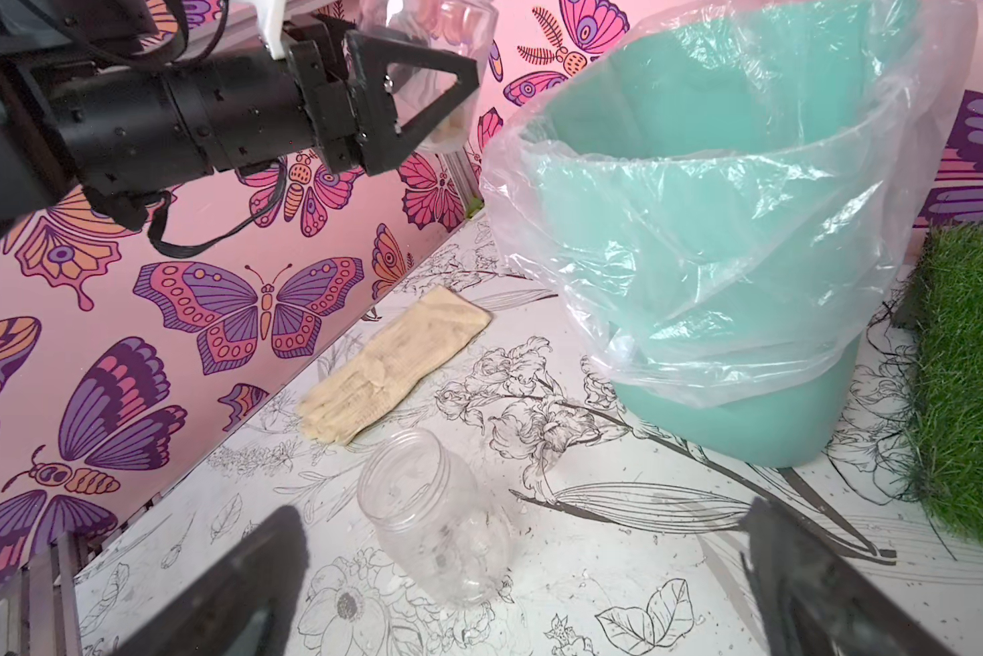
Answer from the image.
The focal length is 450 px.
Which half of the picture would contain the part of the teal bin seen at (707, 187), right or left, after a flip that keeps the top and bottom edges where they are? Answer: Left.
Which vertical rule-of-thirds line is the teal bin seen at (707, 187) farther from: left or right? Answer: Left.
